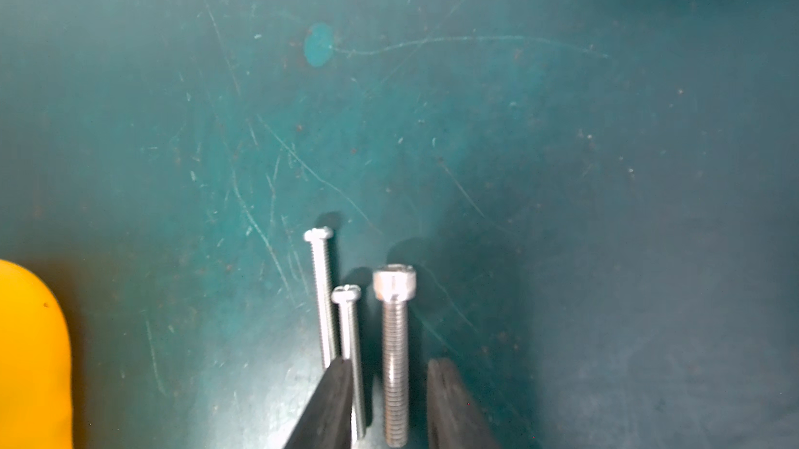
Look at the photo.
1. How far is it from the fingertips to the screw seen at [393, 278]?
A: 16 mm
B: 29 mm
B
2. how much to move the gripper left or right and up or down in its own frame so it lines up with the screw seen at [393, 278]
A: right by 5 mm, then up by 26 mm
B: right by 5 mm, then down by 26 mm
A
